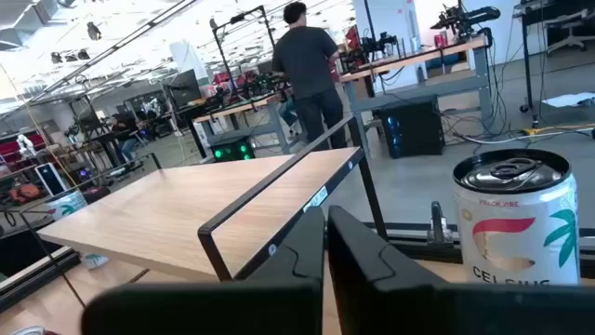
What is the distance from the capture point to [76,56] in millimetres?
3934

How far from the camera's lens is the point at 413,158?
2.654m

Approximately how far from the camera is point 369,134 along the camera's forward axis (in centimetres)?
339.6

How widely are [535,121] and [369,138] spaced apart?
148.3 cm

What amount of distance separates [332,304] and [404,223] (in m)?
1.634

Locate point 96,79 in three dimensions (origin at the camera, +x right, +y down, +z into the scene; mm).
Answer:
(-2729, -1183, 4084)

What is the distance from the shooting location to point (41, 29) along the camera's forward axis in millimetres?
3745

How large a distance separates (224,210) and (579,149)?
8.519 ft

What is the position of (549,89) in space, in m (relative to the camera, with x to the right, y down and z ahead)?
(2.315, -0.698, 2.732)

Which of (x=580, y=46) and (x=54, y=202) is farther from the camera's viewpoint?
(x=580, y=46)

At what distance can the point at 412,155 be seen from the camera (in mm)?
2717

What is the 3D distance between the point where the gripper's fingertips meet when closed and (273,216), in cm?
12.0

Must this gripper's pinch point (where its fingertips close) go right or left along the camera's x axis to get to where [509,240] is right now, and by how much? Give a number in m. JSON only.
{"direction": "right", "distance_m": 0.098}

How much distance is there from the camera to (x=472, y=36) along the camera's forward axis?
2.337 m

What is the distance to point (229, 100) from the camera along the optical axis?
3835 mm

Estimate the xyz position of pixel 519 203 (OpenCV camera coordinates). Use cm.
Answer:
(10.8, 1.8, 14.5)

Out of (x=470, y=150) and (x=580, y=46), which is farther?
(x=580, y=46)

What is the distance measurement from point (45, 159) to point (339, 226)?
5256 mm

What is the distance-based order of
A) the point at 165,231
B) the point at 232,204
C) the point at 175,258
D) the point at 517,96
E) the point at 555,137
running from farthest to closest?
the point at 517,96
the point at 555,137
the point at 165,231
the point at 175,258
the point at 232,204

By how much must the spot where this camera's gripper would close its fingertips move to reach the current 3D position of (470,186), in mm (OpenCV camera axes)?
(82, -8, 50)

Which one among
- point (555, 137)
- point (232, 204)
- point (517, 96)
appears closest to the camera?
point (232, 204)

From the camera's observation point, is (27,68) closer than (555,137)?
No

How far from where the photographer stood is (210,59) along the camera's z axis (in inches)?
170.43

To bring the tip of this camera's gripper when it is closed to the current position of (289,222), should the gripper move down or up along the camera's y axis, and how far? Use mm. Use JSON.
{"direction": "down", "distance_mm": 21}

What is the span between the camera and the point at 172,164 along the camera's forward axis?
14.179ft

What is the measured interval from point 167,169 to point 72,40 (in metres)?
4.618

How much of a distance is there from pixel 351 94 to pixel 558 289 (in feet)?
10.257
